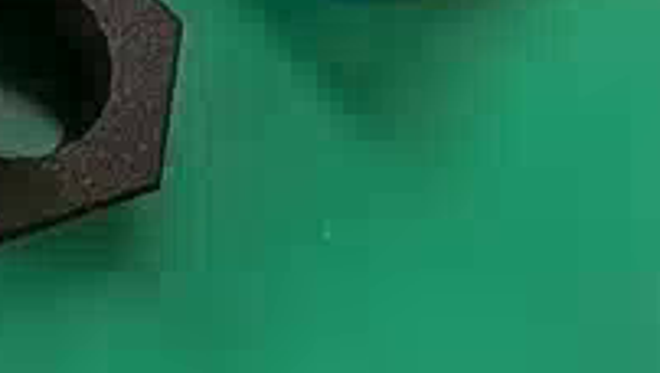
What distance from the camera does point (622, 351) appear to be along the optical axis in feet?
1.275

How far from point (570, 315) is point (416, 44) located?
0.167 metres

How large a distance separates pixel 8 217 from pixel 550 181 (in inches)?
10.45

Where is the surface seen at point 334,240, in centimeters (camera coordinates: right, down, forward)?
(0.3, 2.3, 29.6)

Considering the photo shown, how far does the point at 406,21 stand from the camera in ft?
1.066

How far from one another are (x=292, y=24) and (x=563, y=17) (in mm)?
170

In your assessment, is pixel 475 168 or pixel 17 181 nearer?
pixel 17 181

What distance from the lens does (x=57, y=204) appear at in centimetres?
19.5

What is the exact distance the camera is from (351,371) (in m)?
0.294

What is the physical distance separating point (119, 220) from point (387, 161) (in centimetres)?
11.6

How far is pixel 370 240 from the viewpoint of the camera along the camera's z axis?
0.305 metres

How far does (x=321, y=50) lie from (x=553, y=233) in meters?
0.160

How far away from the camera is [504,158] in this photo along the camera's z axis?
0.350 metres

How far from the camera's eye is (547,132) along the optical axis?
36.8 centimetres

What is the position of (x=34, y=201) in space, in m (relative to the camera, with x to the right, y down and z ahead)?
(-0.074, 0.004, 0.192)

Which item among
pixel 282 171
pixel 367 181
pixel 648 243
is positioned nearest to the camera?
pixel 282 171

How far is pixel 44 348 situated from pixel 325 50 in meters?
0.154

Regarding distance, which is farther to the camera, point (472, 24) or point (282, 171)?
point (472, 24)

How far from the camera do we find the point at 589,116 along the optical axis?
388mm

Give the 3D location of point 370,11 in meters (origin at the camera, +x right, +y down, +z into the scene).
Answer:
(0.019, -0.075, 0.315)

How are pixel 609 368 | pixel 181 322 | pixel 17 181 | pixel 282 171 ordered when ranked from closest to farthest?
1. pixel 17 181
2. pixel 181 322
3. pixel 282 171
4. pixel 609 368

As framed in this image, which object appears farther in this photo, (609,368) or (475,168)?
(609,368)

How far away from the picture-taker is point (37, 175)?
0.193 metres
